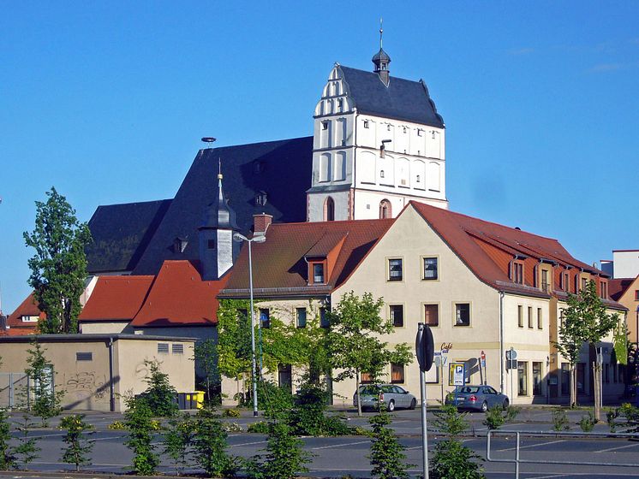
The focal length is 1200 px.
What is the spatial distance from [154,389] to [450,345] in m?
20.9

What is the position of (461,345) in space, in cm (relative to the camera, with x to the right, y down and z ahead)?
(692, 521, 5844)

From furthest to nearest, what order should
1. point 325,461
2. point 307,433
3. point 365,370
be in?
point 365,370
point 307,433
point 325,461

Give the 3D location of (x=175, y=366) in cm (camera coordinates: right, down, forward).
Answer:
(-697, 614, 5775)

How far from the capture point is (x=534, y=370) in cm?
6144

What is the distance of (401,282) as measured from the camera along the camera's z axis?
59938 millimetres

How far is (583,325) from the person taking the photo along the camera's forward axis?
51344 mm

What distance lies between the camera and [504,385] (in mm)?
57375

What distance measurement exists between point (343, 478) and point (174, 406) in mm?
21693

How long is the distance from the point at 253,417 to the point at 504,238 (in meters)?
26.0

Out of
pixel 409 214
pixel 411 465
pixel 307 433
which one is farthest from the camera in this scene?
pixel 409 214

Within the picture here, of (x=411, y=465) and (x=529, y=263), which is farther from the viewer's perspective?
(x=529, y=263)

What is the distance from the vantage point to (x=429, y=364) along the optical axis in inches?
706

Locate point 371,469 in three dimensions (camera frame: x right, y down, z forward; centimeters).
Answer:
(101, 447, 2325)

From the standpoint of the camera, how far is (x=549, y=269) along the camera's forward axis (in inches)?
2581

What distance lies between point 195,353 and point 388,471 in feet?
143

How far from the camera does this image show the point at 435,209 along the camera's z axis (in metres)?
62.2

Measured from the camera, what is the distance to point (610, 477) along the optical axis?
20.9 metres

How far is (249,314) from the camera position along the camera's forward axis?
210ft

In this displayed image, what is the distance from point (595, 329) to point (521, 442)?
21.7 metres

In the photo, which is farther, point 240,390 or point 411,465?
point 240,390

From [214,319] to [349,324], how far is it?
75.5ft

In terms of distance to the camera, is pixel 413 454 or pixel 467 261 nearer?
pixel 413 454
